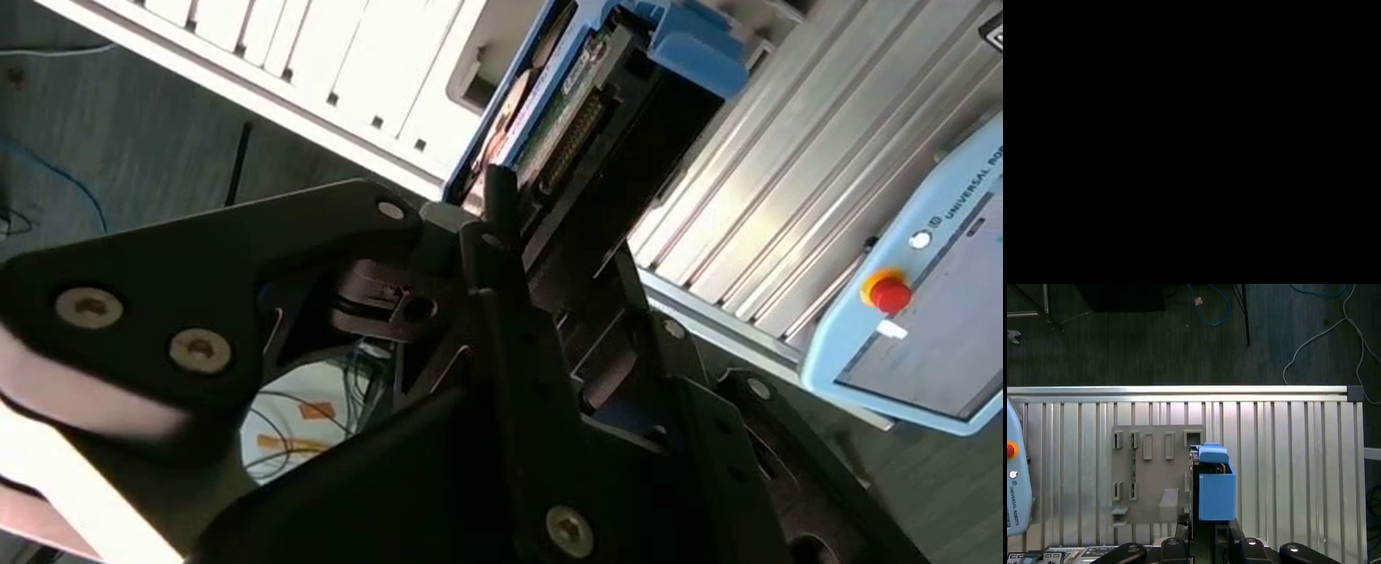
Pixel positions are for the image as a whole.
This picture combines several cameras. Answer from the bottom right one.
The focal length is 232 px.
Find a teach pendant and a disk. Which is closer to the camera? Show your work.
Teach pendant: pixel (1016, 482), depth ≈ 46.5 cm
Disk: pixel (1212, 485), depth ≈ 11.9 cm
Comparison: 11.9 < 46.5
Answer: disk
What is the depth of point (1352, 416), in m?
0.54
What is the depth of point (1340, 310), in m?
1.40
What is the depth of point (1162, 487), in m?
0.51
